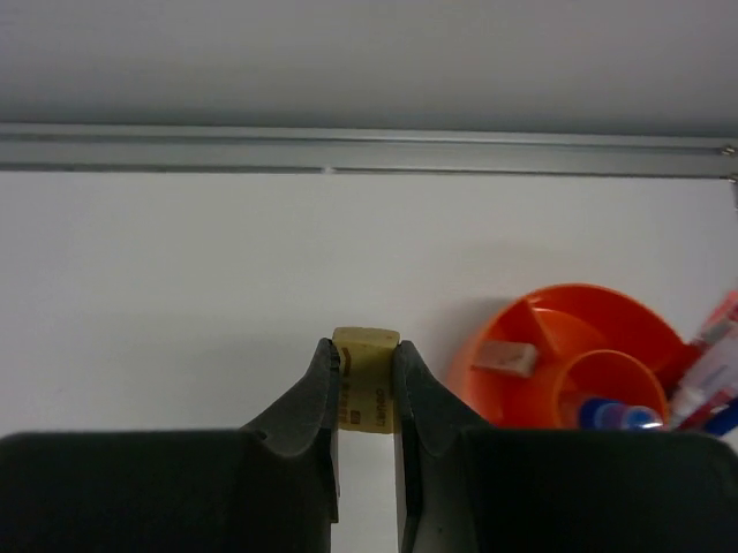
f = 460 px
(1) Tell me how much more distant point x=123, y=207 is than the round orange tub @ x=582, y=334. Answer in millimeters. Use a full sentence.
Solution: The depth offset of point x=123, y=207 relative to the round orange tub @ x=582, y=334 is 70mm.
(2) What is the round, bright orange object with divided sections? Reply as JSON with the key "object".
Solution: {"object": "container"}
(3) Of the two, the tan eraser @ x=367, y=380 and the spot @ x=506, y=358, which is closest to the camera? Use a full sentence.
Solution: Of the two, the tan eraser @ x=367, y=380 and the spot @ x=506, y=358, the one nearest the camera is the tan eraser.
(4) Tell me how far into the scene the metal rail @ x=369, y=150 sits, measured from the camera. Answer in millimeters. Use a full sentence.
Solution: The distance from the camera to the metal rail @ x=369, y=150 comes out to 417mm.
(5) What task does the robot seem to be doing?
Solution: Picking up or moving a small block
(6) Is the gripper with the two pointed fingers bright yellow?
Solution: No, the gripper is black.
